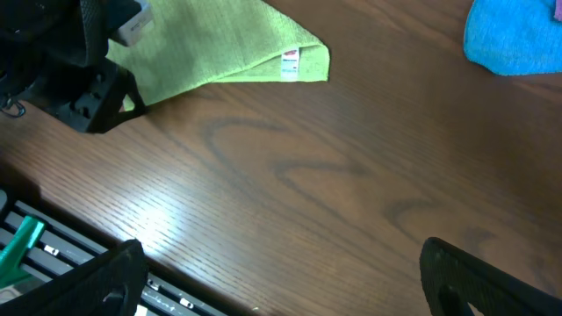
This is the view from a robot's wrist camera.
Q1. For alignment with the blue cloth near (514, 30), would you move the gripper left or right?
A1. Easy: right.

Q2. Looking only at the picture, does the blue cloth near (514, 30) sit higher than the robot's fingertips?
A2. Yes.

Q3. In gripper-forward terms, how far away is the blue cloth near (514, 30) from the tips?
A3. About 12.3in, forward only.

